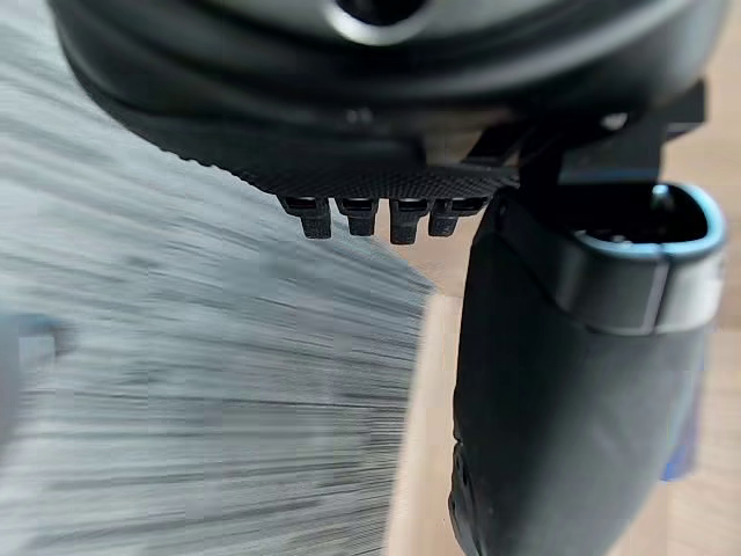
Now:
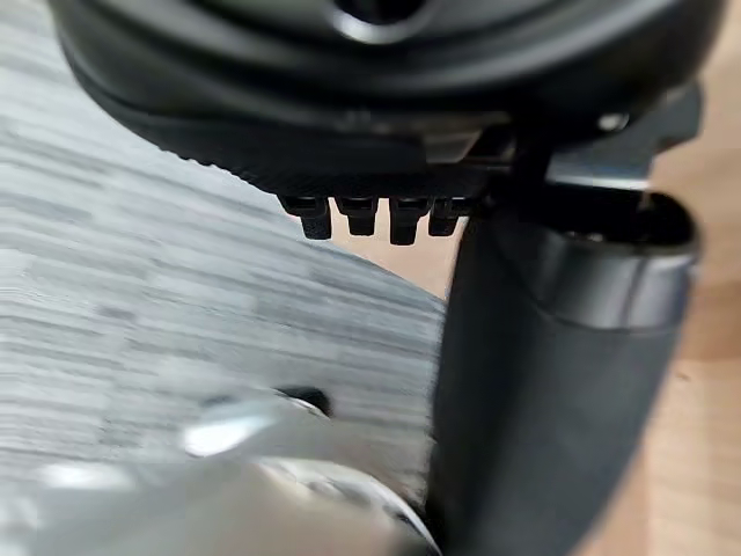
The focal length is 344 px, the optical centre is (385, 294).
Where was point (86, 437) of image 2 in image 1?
[118, 376]
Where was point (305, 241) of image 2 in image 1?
hidden
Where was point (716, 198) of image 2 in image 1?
hidden
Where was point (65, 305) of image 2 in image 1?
[82, 252]
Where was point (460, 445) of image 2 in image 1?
on the gripper
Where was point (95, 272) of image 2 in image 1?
[110, 221]
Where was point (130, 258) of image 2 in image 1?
[144, 209]
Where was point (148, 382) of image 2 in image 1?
[173, 327]
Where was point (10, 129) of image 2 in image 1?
out of view
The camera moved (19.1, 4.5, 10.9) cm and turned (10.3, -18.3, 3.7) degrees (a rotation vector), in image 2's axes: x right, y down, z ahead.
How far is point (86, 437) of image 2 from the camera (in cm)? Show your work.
Match in image 1: (118, 376)
Lens distortion: small
Corrected for the turn = (118, 376) rotated by (-10.3, 18.3, -3.7) degrees = (260, 438)
Shift in x = 260 - 86 = 174 px
Pixels from centre = 260 - 385 = -125 px
Depth = (focal length * move right - pixels from centre * move ahead) / shift = (344 * 19.1 - (-125) * 10.9) / 174 = (6570.4 - (-1362.5)) / 174 = 7932.9 / 174 = 45.6 cm
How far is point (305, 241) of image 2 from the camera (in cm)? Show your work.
Match in image 1: hidden, so can't triangulate
Depth ~ 58.9 cm
